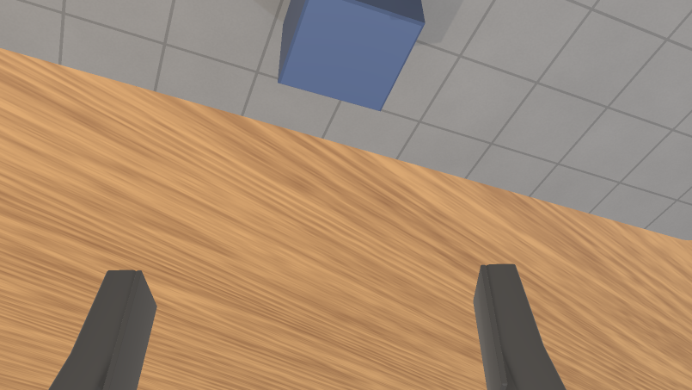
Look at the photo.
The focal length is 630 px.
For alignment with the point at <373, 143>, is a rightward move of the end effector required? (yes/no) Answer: Yes
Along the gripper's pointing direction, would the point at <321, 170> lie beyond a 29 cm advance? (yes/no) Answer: No
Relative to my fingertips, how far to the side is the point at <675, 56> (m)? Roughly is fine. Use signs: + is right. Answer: +0.14
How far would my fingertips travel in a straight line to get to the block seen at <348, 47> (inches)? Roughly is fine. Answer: 4
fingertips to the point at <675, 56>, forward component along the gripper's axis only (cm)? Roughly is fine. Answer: 13
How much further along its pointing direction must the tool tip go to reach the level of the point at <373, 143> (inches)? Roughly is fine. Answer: 5
